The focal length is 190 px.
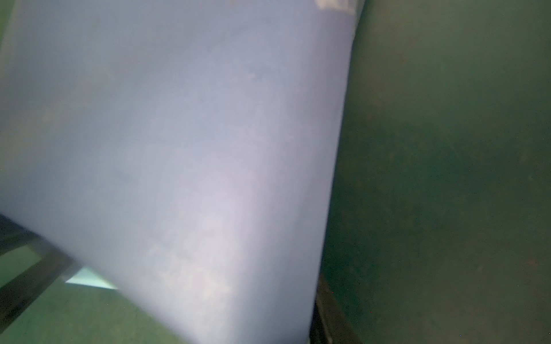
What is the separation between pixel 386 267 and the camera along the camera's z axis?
0.104 metres

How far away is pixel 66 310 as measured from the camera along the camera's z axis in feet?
0.504

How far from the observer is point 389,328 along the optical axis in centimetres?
10.1

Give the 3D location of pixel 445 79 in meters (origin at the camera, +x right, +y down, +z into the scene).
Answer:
(0.091, -0.045, 0.107)

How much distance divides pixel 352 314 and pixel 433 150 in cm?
9.5

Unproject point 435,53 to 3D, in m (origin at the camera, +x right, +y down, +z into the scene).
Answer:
(0.088, -0.060, 0.110)

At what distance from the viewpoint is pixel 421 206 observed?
0.103 metres

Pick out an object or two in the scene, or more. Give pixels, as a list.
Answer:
- paper [178, 149]

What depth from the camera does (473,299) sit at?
3.69 inches

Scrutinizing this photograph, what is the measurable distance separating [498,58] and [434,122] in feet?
0.148

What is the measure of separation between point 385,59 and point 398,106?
0.094 ft

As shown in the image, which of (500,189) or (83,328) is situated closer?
(500,189)

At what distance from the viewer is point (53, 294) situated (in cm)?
15.8

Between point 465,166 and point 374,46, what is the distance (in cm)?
8.2

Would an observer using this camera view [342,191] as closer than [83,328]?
Yes

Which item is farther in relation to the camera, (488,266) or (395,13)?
(395,13)

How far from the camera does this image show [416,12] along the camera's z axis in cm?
11.5

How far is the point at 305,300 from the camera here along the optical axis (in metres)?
0.076
